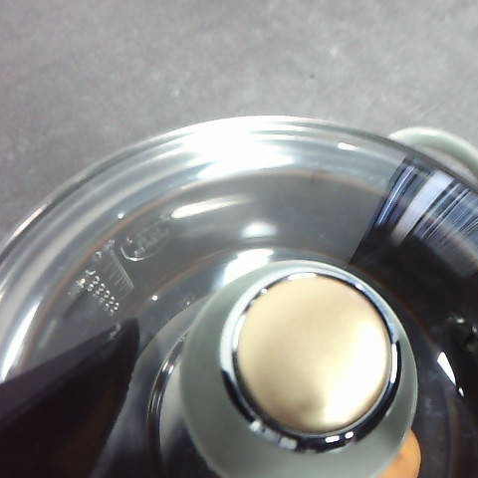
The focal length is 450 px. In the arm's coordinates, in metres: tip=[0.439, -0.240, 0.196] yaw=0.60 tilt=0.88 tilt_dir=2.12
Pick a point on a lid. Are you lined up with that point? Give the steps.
Lid: pixel (211, 201)
Spot straight below the gripper: (293, 330)
Offset right in the picture ≈ -0.035 m
Offset up in the picture ≈ 0.078 m
Picture right, in the arm's axes = (cos(yaw), sin(yaw)) = (cos(0.60), sin(0.60)) = (0.825, 0.565)
Picture up, in the arm's axes = (-sin(yaw), cos(yaw)) = (-0.565, 0.825)
Move = offset right * picture right + offset up * picture up = -0.035 * (0.825, 0.565) + 0.078 * (-0.565, 0.825) = (-0.073, 0.045) m
New position = tip + move = (0.439, -0.240) + (-0.073, 0.045) = (0.366, -0.195) m
Length of the move = sqrt((-0.073)^2 + 0.045^2) = 0.086 m
Lined up (within 0.02 m)? 0.086 >= 0.02, so no
